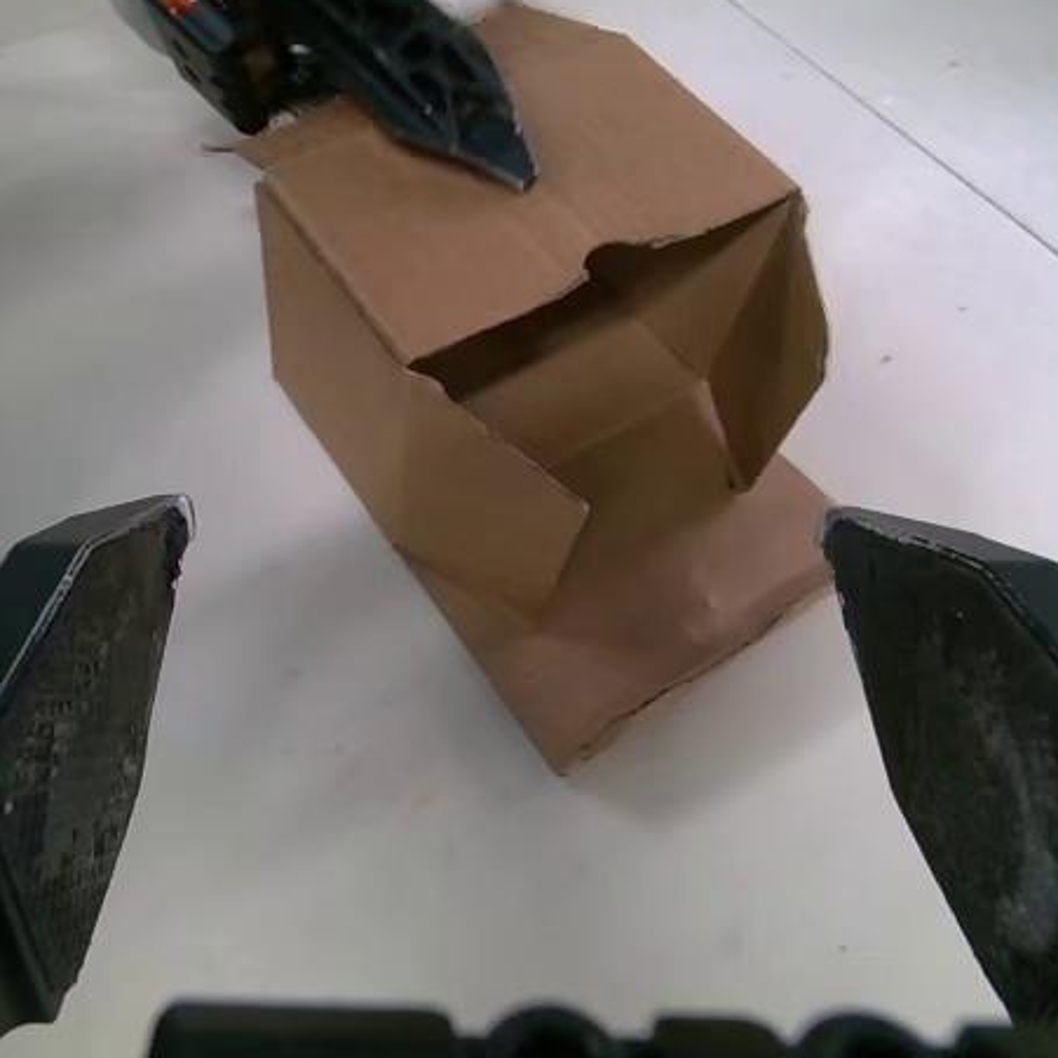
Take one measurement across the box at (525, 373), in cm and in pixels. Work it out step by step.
Actual size: about 11.4 cm
Opposite edges: (357, 492), (793, 186)
Apparent size = sqrt((793 - 357)^2 + (492 - 186)^2) = 533 px
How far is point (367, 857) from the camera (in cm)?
17.5
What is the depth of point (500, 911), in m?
0.170
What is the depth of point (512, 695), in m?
0.193
